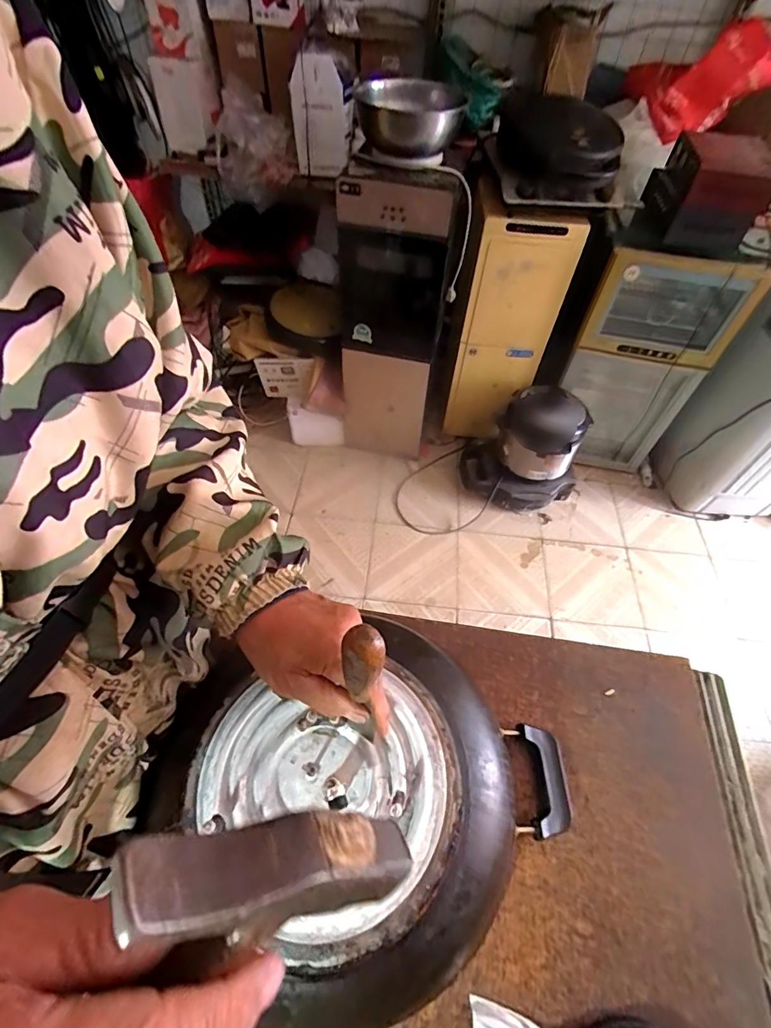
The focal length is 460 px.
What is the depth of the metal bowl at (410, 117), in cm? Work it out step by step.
Edges: (355, 109), (466, 109)
True span ~ 25.3 cm
Span in pixels = 466 - 355 = 111 px
Distance = focal length * true span / span in pixels = 460 * 25.3 / 111 = 104.8 cm
